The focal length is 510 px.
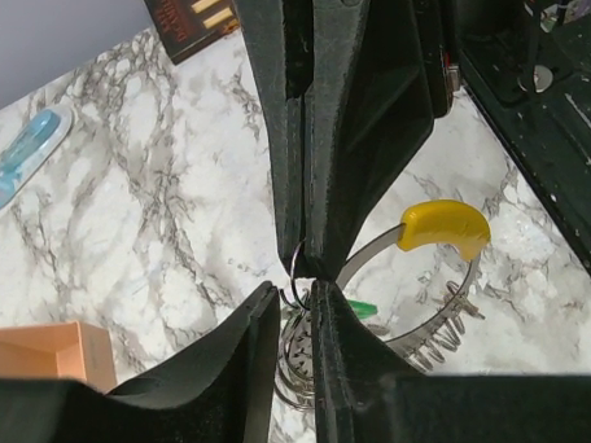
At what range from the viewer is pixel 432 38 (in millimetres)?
165

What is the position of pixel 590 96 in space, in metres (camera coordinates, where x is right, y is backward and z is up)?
(0.259, -0.432, 0.110)

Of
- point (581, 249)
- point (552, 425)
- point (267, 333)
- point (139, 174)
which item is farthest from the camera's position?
point (139, 174)

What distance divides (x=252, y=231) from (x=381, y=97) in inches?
13.60

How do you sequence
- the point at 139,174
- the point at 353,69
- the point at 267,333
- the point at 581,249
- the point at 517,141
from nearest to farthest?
the point at 267,333 → the point at 353,69 → the point at 581,249 → the point at 517,141 → the point at 139,174

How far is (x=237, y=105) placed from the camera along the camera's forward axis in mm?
569

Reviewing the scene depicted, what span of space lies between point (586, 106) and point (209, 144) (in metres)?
0.371

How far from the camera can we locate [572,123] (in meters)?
0.432

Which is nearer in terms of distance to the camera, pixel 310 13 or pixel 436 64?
pixel 310 13

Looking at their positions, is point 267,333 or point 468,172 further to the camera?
point 468,172

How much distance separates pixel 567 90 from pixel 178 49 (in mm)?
433

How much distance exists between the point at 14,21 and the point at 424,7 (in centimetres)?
66.5

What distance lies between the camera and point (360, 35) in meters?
0.138

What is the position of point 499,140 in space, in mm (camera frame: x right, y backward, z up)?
(185, -453, 74)

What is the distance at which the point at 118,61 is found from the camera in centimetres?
66.9

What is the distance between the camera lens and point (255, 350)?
3.82 inches

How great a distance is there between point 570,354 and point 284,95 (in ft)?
1.075

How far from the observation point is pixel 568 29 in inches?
18.35

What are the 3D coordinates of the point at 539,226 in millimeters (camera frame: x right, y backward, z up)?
(201, -407, -4)

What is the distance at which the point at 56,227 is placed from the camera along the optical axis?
0.586 metres

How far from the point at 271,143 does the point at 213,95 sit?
46.3cm

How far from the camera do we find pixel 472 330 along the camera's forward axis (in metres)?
0.392
